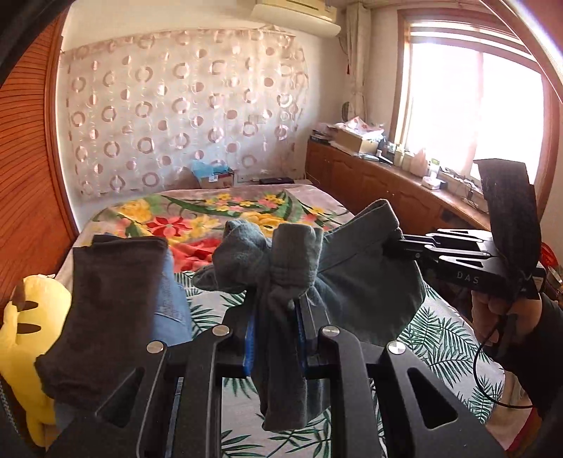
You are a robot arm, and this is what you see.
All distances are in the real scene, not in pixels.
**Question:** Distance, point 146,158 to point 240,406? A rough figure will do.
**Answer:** Roughly 190 cm

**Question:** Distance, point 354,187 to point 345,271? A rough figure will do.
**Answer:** Roughly 168 cm

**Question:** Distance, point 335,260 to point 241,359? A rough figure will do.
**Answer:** Roughly 11 cm

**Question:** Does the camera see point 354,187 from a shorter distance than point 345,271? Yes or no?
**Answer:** No

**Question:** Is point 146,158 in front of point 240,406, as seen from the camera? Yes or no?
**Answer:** No

